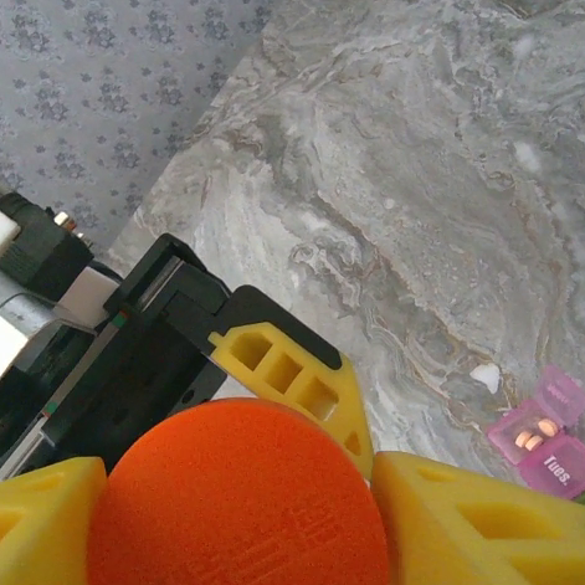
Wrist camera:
the white pill @ (x=483, y=376) along-axis distance ahead of gripper: 22.2 centimeters
depth at the orange cap @ (x=240, y=498): 7.8 centimeters
the white pill @ (x=483, y=376) left-right relation to gripper: right
